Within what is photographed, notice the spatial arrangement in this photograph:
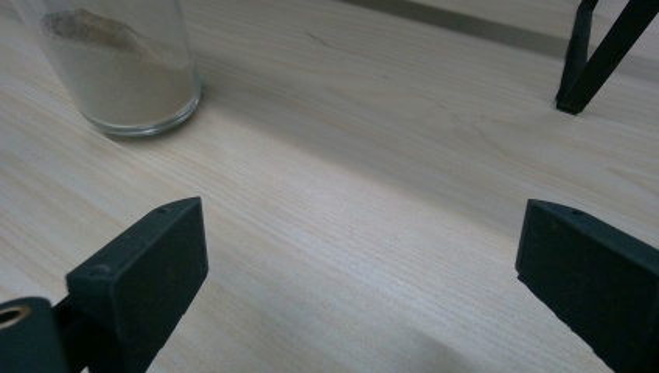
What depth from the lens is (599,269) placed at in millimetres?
70

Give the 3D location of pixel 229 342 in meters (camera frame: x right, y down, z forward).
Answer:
(-0.043, 0.068, 0.145)

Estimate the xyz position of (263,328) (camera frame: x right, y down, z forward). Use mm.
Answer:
(-29, 63, 150)

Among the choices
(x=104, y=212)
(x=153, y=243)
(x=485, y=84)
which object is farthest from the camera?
(x=485, y=84)

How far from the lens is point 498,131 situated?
0.786 feet

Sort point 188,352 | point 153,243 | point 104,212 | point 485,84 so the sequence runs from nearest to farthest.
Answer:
1. point 153,243
2. point 188,352
3. point 104,212
4. point 485,84

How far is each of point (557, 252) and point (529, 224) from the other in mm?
10

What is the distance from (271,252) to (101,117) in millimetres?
142

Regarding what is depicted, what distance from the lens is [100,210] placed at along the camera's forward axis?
0.617 feet

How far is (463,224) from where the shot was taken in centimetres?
18.9

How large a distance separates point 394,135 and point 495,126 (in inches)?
2.98

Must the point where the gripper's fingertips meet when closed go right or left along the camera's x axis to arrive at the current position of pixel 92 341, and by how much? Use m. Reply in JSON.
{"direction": "left", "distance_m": 0.048}

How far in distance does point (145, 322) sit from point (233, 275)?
107mm

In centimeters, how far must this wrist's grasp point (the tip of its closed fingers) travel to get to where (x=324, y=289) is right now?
6.7

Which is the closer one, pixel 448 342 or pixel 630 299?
pixel 630 299

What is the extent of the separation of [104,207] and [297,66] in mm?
182

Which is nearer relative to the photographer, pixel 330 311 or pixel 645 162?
pixel 330 311

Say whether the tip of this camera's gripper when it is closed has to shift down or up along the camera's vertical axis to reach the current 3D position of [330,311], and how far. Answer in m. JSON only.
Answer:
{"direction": "down", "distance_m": 0.051}

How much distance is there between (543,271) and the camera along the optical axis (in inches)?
3.34

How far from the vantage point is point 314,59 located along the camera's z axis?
297 mm

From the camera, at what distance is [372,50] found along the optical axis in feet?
1.01

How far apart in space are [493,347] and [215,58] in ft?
0.95

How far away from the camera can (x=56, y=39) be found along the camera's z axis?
0.18m

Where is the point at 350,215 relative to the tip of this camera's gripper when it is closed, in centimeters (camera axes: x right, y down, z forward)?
(0.3, 1.0, 7.9)

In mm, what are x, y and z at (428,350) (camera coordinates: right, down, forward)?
(43, 71, 146)

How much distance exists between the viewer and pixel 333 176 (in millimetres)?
209

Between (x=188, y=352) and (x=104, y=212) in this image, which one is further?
(x=104, y=212)
